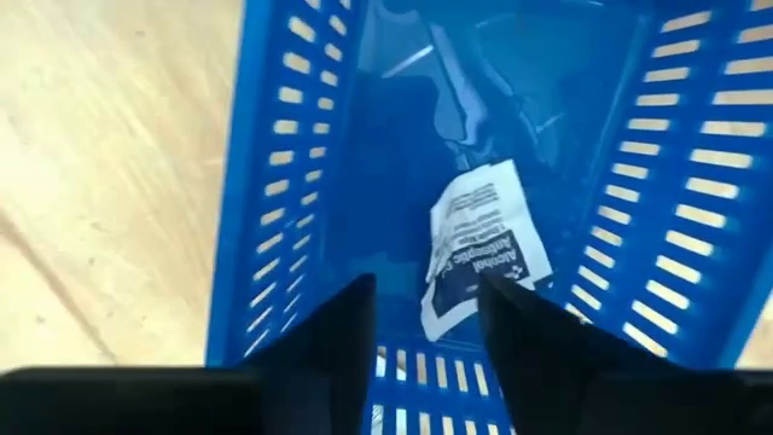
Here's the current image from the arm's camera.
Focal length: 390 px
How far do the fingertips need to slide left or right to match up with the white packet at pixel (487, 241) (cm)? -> right 2.3 cm
